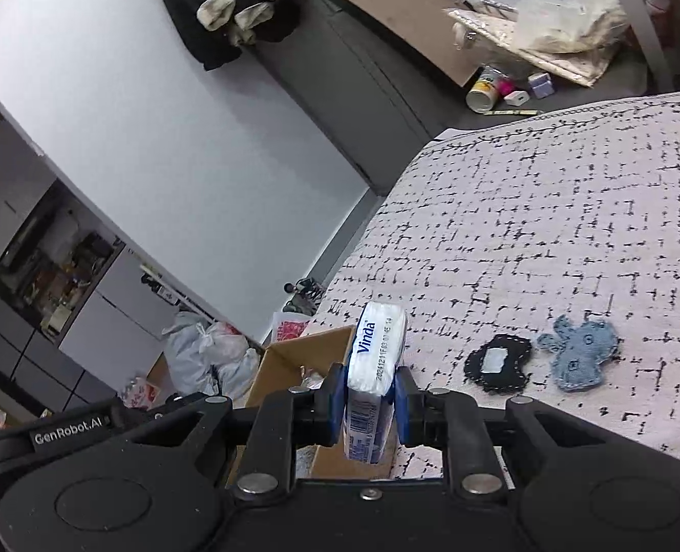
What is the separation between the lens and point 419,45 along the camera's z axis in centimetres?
71.6

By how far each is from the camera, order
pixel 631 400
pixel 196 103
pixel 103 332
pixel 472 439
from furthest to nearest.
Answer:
pixel 103 332, pixel 196 103, pixel 631 400, pixel 472 439

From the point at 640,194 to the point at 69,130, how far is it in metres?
1.571

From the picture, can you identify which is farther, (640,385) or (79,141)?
(79,141)

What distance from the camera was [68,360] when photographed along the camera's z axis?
237.5 centimetres

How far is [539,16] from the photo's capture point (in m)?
0.569

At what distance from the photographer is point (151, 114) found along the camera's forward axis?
4.061ft

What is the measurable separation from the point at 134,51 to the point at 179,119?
1.189 feet

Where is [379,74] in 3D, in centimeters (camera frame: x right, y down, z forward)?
(13.0, -72.8, 124.3)

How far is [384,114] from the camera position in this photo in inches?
55.05

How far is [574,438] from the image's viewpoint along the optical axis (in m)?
0.066

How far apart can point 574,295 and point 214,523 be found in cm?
34.9

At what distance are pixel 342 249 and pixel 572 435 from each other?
1.672m

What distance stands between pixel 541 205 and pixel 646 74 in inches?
16.64

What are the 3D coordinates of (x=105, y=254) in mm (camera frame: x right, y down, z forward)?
(-1634, -155, 2291)

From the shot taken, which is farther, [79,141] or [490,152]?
[79,141]

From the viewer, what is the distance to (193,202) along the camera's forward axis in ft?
4.509

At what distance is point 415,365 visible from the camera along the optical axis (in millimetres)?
400

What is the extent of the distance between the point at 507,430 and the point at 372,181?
1.802 metres

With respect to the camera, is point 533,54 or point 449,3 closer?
point 533,54

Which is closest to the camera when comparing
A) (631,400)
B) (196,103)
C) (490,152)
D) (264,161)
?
(631,400)

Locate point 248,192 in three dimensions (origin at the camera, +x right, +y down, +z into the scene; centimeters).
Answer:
(-37.4, -33.9, 150.0)

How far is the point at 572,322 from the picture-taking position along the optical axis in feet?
0.946
